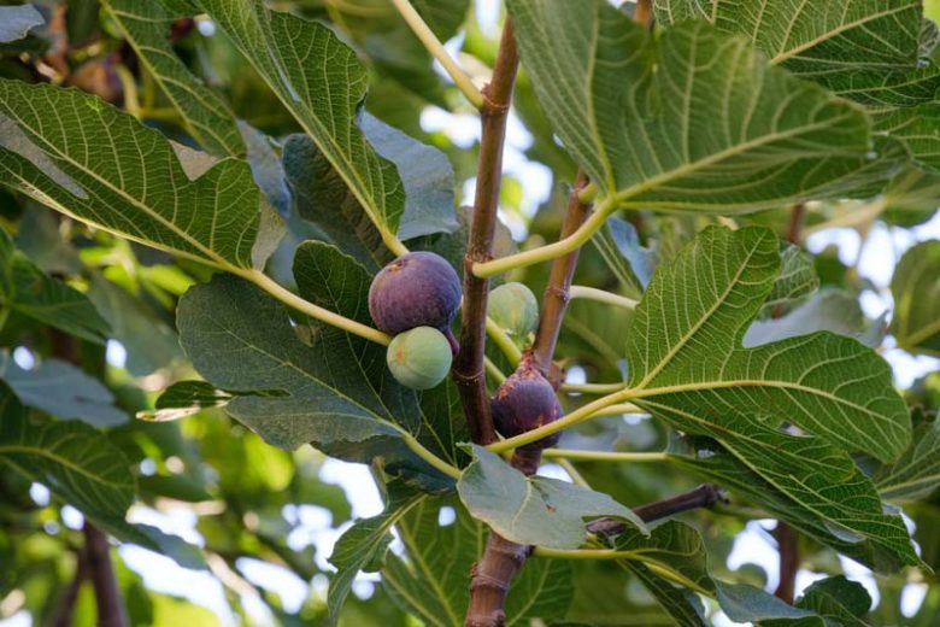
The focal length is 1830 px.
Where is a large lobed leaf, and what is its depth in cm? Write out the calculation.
Pixel: (769, 388)
Edge pixels: (658, 270), (916, 562)
Size in pixels = √((916 − 658)² + (562 − 270)²) = 390 px
Physical size ≈ 17.8 cm
Depth = focal length × physical size ÷ size in pixels = 1830 × 17.8 ÷ 390 = 83.5 cm
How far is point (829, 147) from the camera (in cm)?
70.8
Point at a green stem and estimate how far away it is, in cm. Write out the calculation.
Pixel: (550, 247)
Edge pixels: (481, 277), (615, 206)
Size in pixels = √((615 − 481)² + (277 − 206)²) = 152 px
Physical size ≈ 6.6 cm
Depth = focal length × physical size ÷ size in pixels = 1830 × 6.6 ÷ 152 = 79.5 cm
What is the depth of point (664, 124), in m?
0.742
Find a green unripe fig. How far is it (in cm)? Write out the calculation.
Pixel: (419, 357)
Edge pixels: (388, 367), (450, 349)
Size in pixels = √((450 − 388)² + (367 − 349)²) = 65 px
Physical size ≈ 2.8 cm
Depth = focal length × physical size ÷ size in pixels = 1830 × 2.8 ÷ 65 = 78.8 cm
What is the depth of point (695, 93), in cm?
72.6
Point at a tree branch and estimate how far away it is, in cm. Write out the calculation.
Pixel: (527, 460)
Edge pixels: (483, 626), (581, 174)
Size in pixels = √((581 − 483)² + (626 − 174)²) = 463 px
Physical size ≈ 21.9 cm
Depth = focal length × physical size ÷ size in pixels = 1830 × 21.9 ÷ 463 = 86.6 cm
